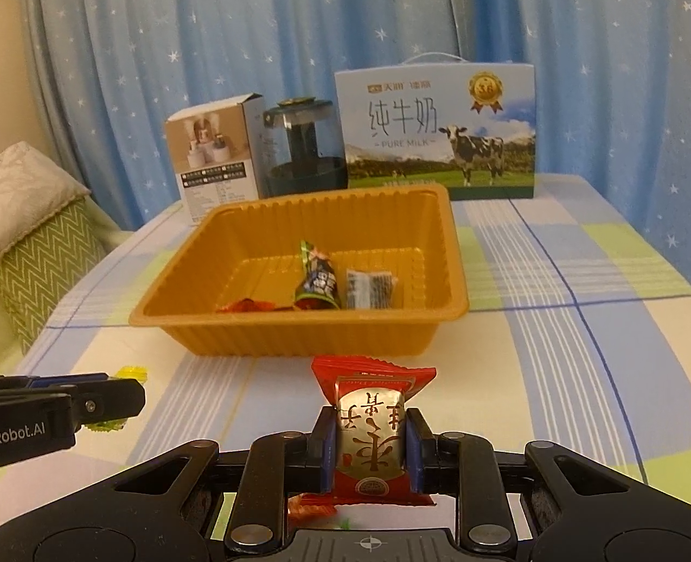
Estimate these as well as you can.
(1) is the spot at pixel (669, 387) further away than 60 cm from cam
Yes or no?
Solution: No.
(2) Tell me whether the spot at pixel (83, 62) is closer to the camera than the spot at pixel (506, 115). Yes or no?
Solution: No.
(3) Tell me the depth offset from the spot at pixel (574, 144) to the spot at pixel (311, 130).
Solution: -10.5 cm.
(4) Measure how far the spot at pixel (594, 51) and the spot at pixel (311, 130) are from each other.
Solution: 52.9 cm.
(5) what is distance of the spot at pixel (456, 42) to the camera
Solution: 59.8 cm.
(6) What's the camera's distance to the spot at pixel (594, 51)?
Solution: 54.4 cm.
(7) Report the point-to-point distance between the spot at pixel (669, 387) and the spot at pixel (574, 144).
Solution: 57.4 cm.
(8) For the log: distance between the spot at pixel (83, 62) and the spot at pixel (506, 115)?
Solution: 135.8 cm.
